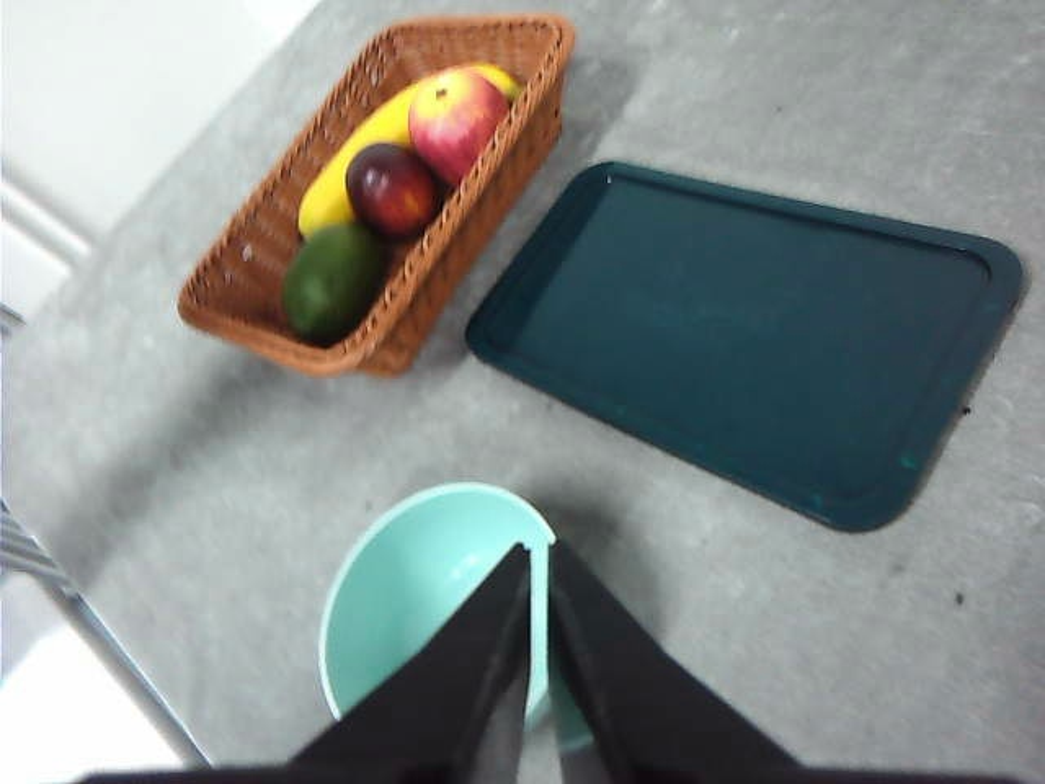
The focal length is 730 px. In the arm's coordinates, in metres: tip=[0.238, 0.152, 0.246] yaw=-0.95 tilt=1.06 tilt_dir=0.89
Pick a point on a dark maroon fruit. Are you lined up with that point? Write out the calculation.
Dark maroon fruit: at (392, 188)
Where the gripper would land if lowered vertically: (772, 773)
Offset right in the picture ≈ -0.168 m
Offset up in the picture ≈ 0.338 m
Picture right, in the arm's axes = (cos(yaw), sin(yaw)) = (cos(-0.95), sin(-0.95)) = (0.582, -0.813)
Picture up, in the arm's axes = (-sin(yaw), cos(yaw)) = (0.813, 0.582)
Move = offset right × picture right + offset up × picture up = -0.168 × (0.582, -0.813) + 0.338 × (0.813, 0.582) = (0.177, 0.333) m
Goal = tip + move = (0.238, 0.152) + (0.177, 0.333) = (0.415, 0.485) m
Length of the move = √(0.177² + 0.333²) = 0.377 m
Lined up (within 0.02 m)? 0.377 ≥ 0.02, so no
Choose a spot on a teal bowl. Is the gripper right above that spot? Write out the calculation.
Teal bowl: at (415, 605)
Where the gripper would land if lowered vertically: (772, 773)
Offset right in the picture ≈ -0.154 m
Offset up in the picture ≈ 0.078 m
Picture right, in the arm's axes = (cos(yaw), sin(yaw)) = (cos(-0.95), sin(-0.95)) = (0.582, -0.813)
Picture up, in the arm's axes = (-sin(yaw), cos(yaw)) = (0.813, 0.582)
Move = offset right × picture right + offset up × picture up = -0.154 × (0.582, -0.813) + 0.078 × (0.813, 0.582) = (-0.026, 0.171) m
Goal = tip + move = (0.238, 0.152) + (-0.026, 0.171) = (0.212, 0.323) m
Length of the move = √((-0.026)² + 0.171²) = 0.173 m
Lined up (within 0.02 m)? 0.173 ≥ 0.02, so no
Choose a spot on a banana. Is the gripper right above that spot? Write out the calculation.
Banana: at (329, 193)
Where the gripper would land if lowered vertically: (772, 773)
Offset right in the picture ≈ -0.225 m
Offset up in the picture ≈ 0.363 m
Picture right, in the arm's axes = (cos(yaw), sin(yaw)) = (cos(-0.95), sin(-0.95)) = (0.582, -0.813)
Picture up, in the arm's axes = (-sin(yaw), cos(yaw)) = (0.813, 0.582)
Move = offset right × picture right + offset up × picture up = -0.225 × (0.582, -0.813) + 0.363 × (0.813, 0.582) = (0.164, 0.394) m
Goal = tip + move = (0.238, 0.152) + (0.164, 0.394) = (0.402, 0.546) m
Length of the move = √(0.164² + 0.394²) = 0.427 m
Lined up (within 0.02 m)? 0.427 ≥ 0.02, so no
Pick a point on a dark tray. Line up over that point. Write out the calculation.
Dark tray: at (751, 343)
Where the gripper would land if lowered vertically: (772, 773)
Offset right in the picture ≈ 0.027 m, ignoring height (the point only appears left of the landing spot because of the viewpoint)
Offset up in the picture ≈ 0.196 m
Picture right, in the arm's axes = (cos(yaw), sin(yaw)) = (cos(-0.95), sin(-0.95)) = (0.582, -0.813)
Picture up, in the arm's axes = (-sin(yaw), cos(yaw)) = (0.813, 0.582)
Move = offset right × picture right + offset up × picture up = 0.027 × (0.582, -0.813) + 0.196 × (0.813, 0.582) = (0.175, 0.092) m
Goal = tip + move = (0.238, 0.152) + (0.175, 0.092) = (0.413, 0.244) m
Length of the move = √(0.175² + 0.092²) = 0.198 m
Lined up before moving (within 0.02 m)? 0.198 ≥ 0.02, so no
